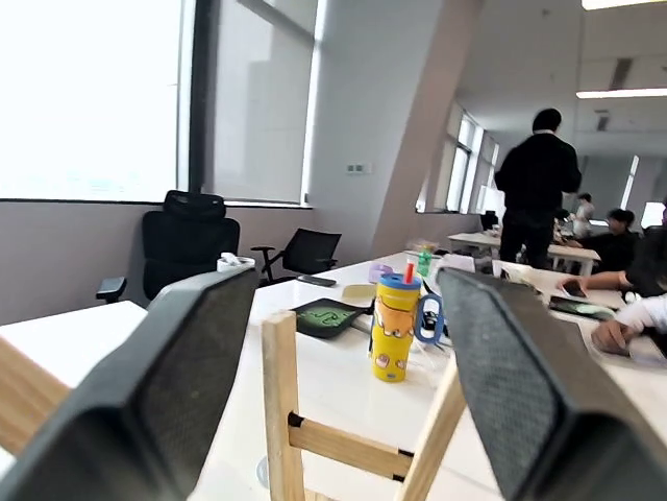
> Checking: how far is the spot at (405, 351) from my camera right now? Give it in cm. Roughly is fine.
61
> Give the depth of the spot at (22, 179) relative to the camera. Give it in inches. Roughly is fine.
56
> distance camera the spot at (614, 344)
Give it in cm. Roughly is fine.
83
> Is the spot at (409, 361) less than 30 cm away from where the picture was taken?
No.
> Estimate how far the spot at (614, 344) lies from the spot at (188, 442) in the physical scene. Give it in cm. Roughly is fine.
108
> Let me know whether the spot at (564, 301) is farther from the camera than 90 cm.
Yes.
